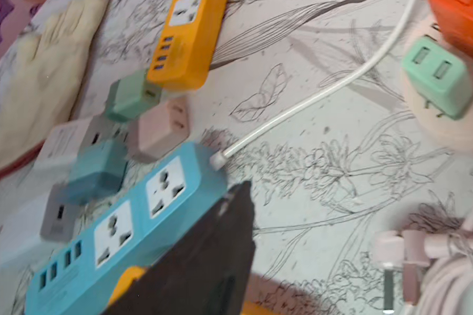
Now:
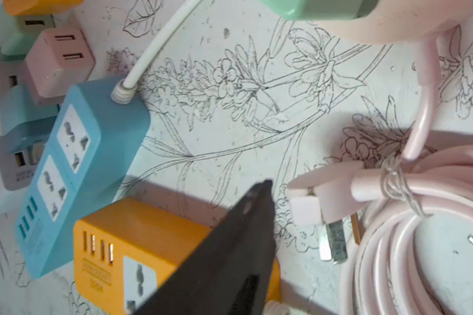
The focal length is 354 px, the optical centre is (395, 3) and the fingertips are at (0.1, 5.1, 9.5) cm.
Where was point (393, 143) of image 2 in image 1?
[448, 228]
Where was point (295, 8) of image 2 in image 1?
[446, 90]
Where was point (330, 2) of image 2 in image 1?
[455, 98]
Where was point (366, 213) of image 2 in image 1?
[431, 270]
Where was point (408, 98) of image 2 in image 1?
[464, 196]
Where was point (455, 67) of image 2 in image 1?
out of view
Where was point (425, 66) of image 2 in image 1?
out of view
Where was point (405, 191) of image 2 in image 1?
[466, 250]
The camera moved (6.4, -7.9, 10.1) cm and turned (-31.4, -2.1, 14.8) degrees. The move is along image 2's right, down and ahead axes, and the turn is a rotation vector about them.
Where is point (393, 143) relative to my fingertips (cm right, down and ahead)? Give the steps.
Match in image 1: (448, 228)
Lens distortion: small
Without the rotation = (448, 228) rotated by (31.4, 2.1, -14.8) degrees = (478, -7)
Disparity in y = -7 - 143 = -150 px
Pixels from centre = -7 - 3 = -10 px
Depth = (focal length · move down - pixels from centre · move ahead) / disparity = (354 · (-7.9) - (-10) · 10.1) / (-150) = (-2796.6 - (-101)) / (-150) = -2695.6 / (-150) = 18.0 cm
Right of the camera ≈ -0.1 cm
Down from the camera ≈ 6.6 cm
Offset = (right, down, depth) - fingertips = (-0.1, 6.6, 18.0) - (0.1, 5.1, 9.5) = (-0.2, 1.5, 8.5) cm
Would the fingertips close on that exact spot? no
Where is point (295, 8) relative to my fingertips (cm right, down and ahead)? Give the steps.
Match in image 1: (446, 90)
Lens distortion: small
Without the rotation = (446, 90) rotated by (31.4, 2.1, -14.8) degrees = (456, -126)
Disparity in x = 456 - 295 = 161 px
Pixels from centre = 456 - 395 = 61 px
Depth = (focal length · move right - pixels from centre · move ahead) / disparity = (354 · 6.4 - 61 · 10.1) / 161 = (2265.6 - 616.1) / 161 = 1649.5 / 161 = 10.2 cm
Right of the camera = (x - centre x) · depth / focal length = (295 - 395) · 10.2 / 354 = -2.9 cm
Down from the camera = (y - centre y) · depth / focal length = (8 - 3) · 10.2 / 354 = 0.1 cm
Offset = (right, down, depth) - fingertips = (-2.9, 0.1, 10.2) - (0.1, 5.1, 9.5) = (-3.0, -5.0, 0.7) cm
Would the fingertips close on that exact spot? no
